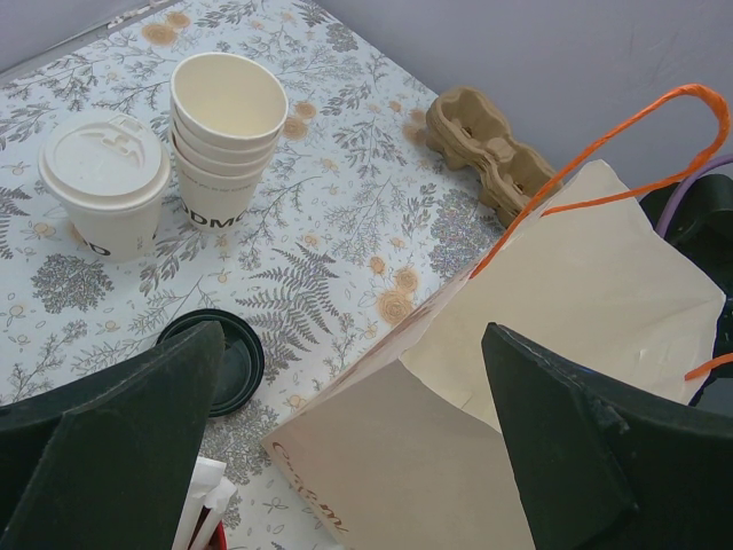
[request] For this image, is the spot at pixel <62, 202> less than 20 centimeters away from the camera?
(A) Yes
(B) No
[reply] B
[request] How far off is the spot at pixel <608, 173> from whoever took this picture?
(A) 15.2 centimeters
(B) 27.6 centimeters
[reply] B
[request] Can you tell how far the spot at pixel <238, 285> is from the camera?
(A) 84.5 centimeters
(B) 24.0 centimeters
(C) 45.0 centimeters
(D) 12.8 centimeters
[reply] C
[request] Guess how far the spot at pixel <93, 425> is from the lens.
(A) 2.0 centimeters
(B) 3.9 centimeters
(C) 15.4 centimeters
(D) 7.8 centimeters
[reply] D
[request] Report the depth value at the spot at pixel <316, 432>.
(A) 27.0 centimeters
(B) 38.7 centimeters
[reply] A
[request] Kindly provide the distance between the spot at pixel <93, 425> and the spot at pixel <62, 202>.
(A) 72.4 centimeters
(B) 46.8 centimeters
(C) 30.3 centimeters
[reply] C
